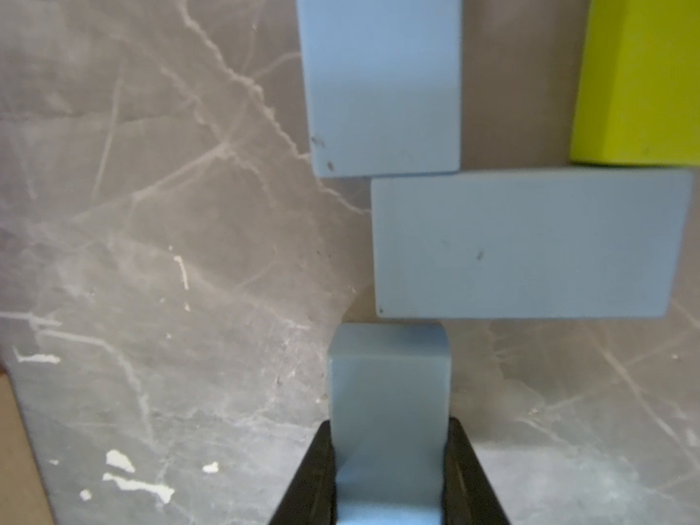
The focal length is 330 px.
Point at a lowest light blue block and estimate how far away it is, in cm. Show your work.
Position in the image: (390, 362)
Edges: (331, 432), (446, 432)
Span in pixels = 446 - 331 = 115 px
Actual span ≈ 2.7 cm
Distance = focal length × actual span / span in pixels = 330 × 2.7 / 115 = 7.7 cm
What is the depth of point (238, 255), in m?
0.09
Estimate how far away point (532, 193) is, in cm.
6.4
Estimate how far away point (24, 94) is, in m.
0.08
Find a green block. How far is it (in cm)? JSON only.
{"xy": [697, 22], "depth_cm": 5.6}
